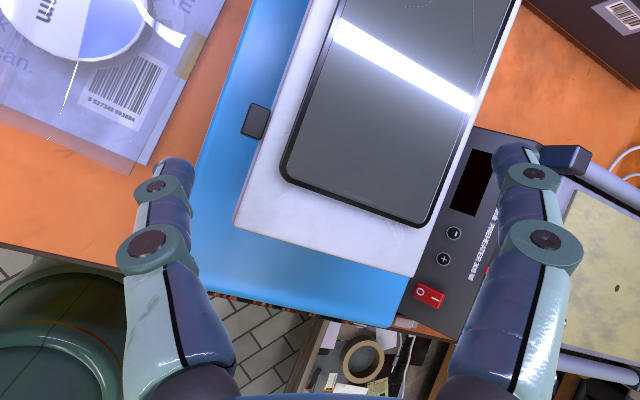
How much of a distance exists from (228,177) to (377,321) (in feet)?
0.42

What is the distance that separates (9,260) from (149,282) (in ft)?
4.23

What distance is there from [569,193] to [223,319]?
1.20 metres

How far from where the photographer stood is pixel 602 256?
8.52 inches

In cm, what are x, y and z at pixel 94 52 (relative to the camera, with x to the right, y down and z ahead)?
(-12.8, -8.3, 17.3)

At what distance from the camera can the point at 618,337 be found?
0.780 ft

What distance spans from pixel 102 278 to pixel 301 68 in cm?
64.8

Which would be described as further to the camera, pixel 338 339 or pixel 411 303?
pixel 338 339

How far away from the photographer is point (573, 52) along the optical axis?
30.6cm

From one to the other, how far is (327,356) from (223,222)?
0.48 metres

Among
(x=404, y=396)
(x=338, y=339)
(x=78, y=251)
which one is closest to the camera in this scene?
(x=78, y=251)

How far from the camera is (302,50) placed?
0.11 meters

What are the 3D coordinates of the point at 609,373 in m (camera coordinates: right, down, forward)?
(0.226, 0.136, 0.239)

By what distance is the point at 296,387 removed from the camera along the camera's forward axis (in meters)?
0.51

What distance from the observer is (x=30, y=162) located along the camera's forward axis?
0.626 ft

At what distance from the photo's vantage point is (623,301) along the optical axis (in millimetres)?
232

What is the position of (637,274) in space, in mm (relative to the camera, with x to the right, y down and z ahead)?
(241, 57, 232)

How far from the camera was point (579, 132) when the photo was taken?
326mm

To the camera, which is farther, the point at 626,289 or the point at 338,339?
the point at 338,339

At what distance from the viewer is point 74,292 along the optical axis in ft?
1.69

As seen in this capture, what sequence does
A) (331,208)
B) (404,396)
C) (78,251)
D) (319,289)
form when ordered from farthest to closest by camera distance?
(404,396) → (78,251) → (319,289) → (331,208)

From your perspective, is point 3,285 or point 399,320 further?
point 3,285
